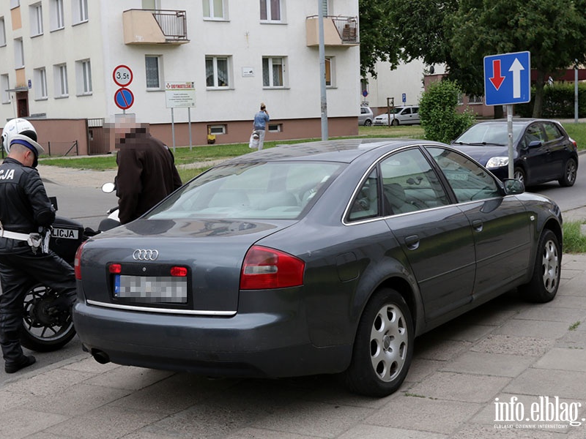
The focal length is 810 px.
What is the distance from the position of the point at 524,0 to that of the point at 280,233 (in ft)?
107

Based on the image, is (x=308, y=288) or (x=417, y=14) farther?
(x=417, y=14)

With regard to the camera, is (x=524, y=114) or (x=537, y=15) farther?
(x=524, y=114)

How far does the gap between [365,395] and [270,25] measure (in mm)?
34158

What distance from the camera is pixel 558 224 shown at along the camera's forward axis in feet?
24.1

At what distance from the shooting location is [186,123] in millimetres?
35307

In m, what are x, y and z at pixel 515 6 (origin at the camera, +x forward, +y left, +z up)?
(34.05, -9.33, 8.93)

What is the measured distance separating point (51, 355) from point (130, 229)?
1838 millimetres

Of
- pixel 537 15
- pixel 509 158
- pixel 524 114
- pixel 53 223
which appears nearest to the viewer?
pixel 53 223

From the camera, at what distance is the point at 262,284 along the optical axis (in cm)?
421

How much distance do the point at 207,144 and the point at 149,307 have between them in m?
32.1

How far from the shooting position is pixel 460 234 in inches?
224

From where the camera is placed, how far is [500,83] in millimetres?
10433

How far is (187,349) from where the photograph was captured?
4.30m

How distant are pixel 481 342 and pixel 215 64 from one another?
1241 inches

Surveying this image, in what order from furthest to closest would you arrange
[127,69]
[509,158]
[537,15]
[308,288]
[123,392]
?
1. [537,15]
2. [127,69]
3. [509,158]
4. [123,392]
5. [308,288]

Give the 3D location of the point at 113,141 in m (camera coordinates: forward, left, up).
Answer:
(6.79, 1.52, 0.66)

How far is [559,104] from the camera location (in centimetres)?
5645

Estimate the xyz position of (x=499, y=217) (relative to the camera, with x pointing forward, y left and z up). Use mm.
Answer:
(6256, -1590, 14)

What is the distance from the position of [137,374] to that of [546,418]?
2.71 meters

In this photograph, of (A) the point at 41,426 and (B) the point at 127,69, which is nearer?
(A) the point at 41,426

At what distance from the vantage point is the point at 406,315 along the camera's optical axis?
16.4 feet

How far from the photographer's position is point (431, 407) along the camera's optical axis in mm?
4591
